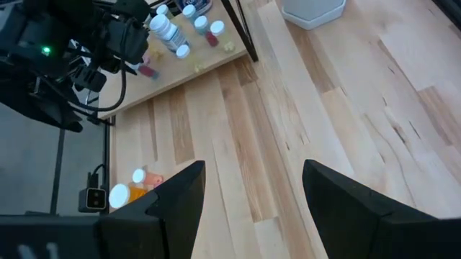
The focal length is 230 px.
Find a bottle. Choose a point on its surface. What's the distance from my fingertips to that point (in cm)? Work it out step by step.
Where the fingertips would meet: pixel (256, 170), depth ≈ 10.9 cm
Bottle: pixel (217, 28), depth ≈ 41.5 cm
Ahead = object depth − fingertip depth = 41.5 − 10.9 = 30.6 cm
Right of the fingertips ≈ -4.1 cm
Down from the fingertips ≈ -20.2 cm
Distance = √(ahead² + right² + down²) = √(30.6² + (-4.1)² + (-20.2)²) = 36.9 cm
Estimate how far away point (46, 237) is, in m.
0.036
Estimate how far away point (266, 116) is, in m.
0.439
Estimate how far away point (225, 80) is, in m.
0.506
